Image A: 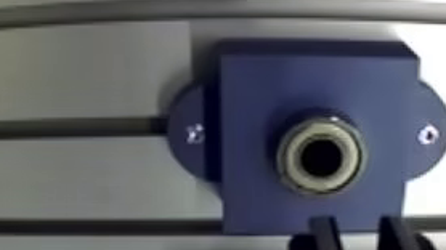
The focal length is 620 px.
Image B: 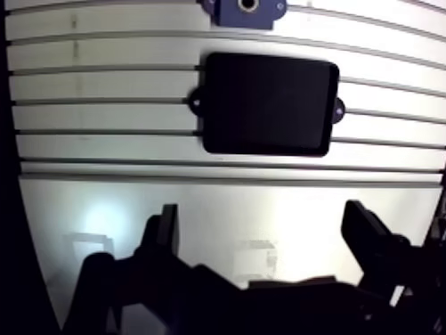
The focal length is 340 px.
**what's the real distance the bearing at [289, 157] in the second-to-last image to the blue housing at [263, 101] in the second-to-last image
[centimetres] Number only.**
2.3

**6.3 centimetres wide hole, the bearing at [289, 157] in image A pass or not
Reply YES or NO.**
YES

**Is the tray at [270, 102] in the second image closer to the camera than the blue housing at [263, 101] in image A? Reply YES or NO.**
NO

